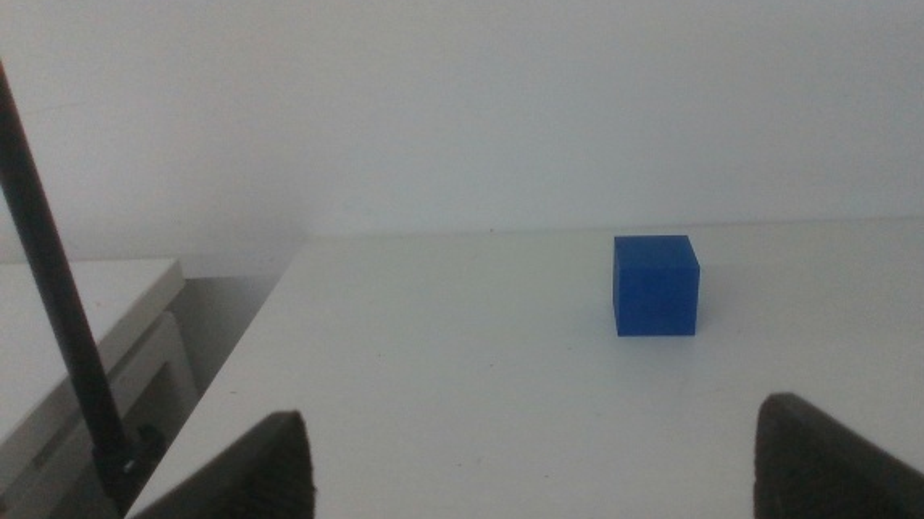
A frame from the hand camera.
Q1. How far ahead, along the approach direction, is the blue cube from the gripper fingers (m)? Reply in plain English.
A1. Around 0.338 m to go.

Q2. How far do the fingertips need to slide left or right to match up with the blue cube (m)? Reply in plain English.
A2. Should be 0.085 m right.

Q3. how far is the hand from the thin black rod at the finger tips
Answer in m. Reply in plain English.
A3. The gap is 0.403 m.

